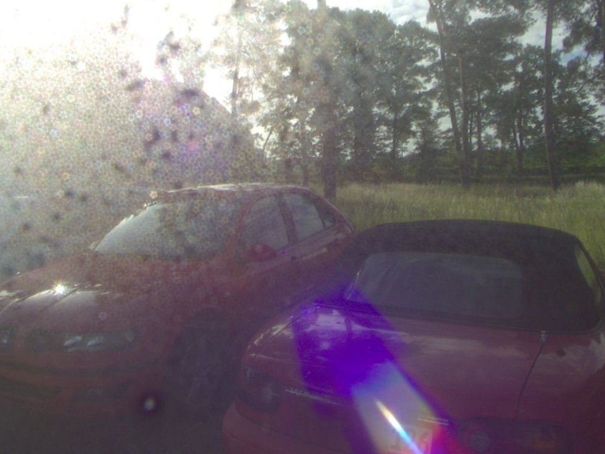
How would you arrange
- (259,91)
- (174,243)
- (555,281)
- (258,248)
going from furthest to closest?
(259,91), (174,243), (258,248), (555,281)

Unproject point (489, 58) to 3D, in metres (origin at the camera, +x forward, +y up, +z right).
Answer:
(52.00, 13.80, 15.64)

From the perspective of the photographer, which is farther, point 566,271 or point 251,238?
point 251,238

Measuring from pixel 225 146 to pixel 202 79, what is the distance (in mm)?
40304

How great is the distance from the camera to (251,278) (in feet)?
14.3

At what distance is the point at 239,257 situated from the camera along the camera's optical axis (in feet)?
14.2

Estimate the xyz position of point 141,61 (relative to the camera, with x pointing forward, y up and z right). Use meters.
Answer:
(13.40, 3.70, -3.75)

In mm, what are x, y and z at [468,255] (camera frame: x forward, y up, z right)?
(3117, -131, 814)

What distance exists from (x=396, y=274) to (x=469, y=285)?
0.83 m

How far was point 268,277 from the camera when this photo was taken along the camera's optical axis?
15.0ft

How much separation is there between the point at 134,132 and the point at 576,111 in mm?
42776

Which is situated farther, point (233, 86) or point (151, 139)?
point (233, 86)

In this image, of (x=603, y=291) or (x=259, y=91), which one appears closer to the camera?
(x=603, y=291)

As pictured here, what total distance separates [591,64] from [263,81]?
27.5 m

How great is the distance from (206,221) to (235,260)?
1420mm

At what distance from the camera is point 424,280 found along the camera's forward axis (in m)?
4.23

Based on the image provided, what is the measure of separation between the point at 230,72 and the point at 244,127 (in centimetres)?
623

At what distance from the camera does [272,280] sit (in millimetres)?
4604

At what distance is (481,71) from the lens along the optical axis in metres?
54.2

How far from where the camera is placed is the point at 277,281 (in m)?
4.69

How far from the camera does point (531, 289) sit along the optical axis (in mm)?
3777

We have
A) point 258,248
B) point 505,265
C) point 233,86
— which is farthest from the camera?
point 233,86

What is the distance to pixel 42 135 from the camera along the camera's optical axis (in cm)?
1167
